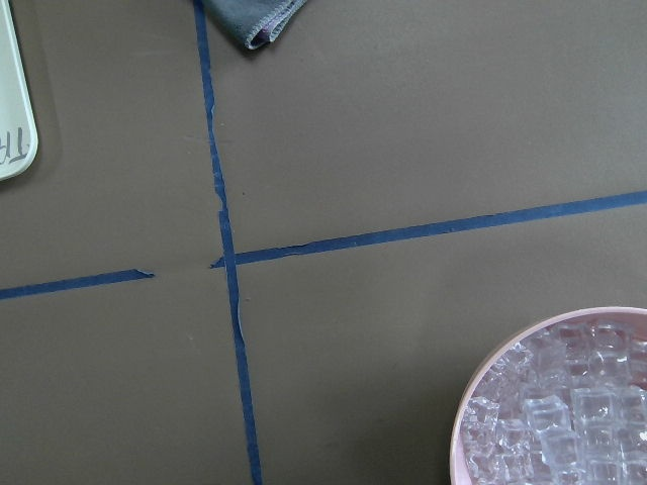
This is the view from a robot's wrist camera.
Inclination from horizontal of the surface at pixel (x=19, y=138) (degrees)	3
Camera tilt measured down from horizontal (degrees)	81
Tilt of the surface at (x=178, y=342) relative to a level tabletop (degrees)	0
